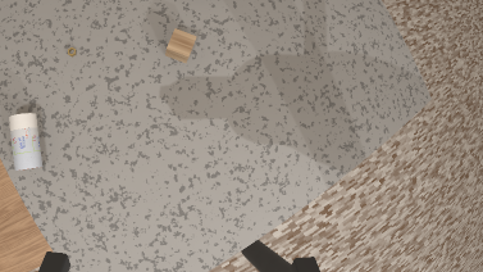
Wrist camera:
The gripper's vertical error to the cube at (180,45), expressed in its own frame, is 0.049 m up.
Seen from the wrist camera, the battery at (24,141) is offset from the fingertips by 0.174 m to the left.
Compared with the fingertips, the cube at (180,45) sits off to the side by 0.004 m to the left.
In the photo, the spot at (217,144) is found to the right of the gripper.
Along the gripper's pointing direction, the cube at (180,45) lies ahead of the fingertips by 0.262 m.
